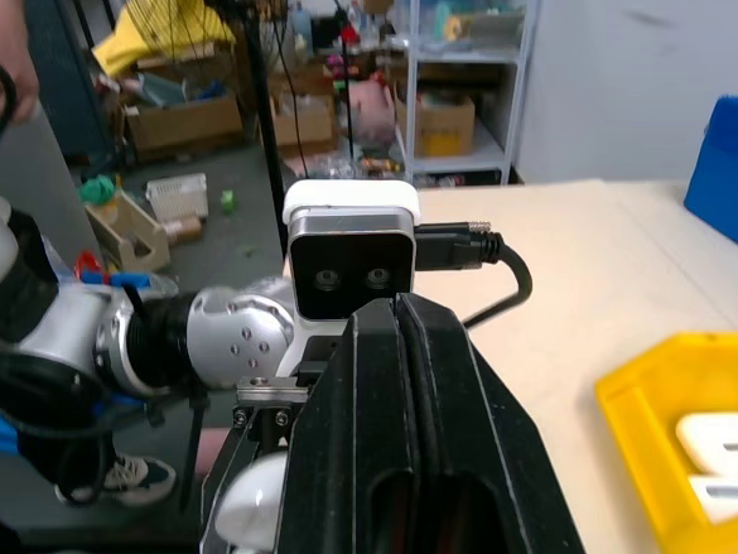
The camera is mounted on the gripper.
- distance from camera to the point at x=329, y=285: 0.161 metres
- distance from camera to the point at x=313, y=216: 0.162 metres
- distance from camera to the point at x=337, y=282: 0.160 metres
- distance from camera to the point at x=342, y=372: 0.069 metres
